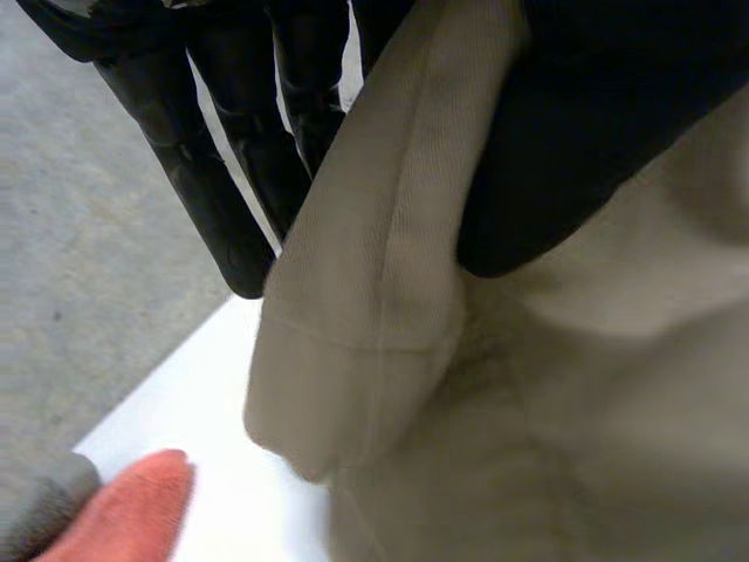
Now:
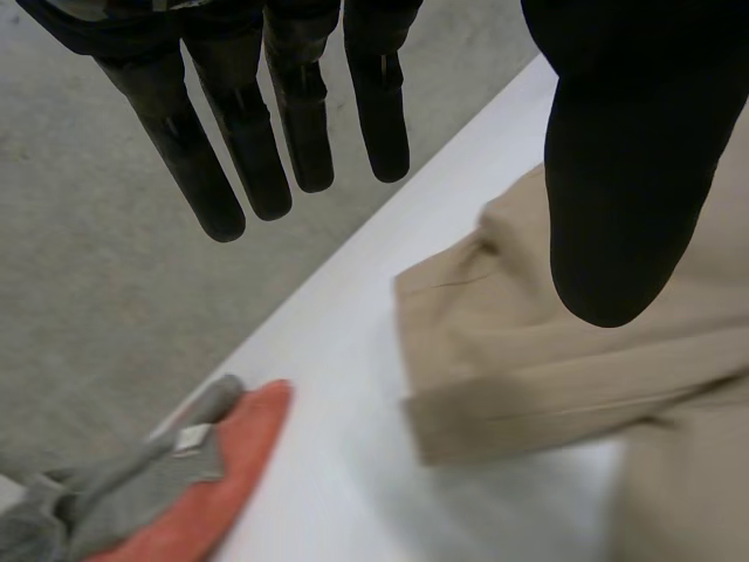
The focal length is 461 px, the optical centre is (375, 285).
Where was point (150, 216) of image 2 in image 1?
out of view
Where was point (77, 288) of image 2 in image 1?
out of view
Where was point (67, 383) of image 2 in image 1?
out of view
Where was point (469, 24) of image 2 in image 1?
out of view
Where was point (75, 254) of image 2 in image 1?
out of view
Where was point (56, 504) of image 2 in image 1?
out of view
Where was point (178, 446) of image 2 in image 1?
out of view
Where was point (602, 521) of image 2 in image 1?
out of view
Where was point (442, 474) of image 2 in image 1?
out of view
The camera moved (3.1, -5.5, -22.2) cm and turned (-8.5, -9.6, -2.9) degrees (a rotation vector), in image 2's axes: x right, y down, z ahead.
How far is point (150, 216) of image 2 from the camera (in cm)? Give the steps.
Same point in image 1: out of view, so can't triangulate
Estimated depth ≈ 64.2 cm
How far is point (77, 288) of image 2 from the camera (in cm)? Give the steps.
Same point in image 1: out of view, so can't triangulate
Estimated depth ≈ 61.8 cm
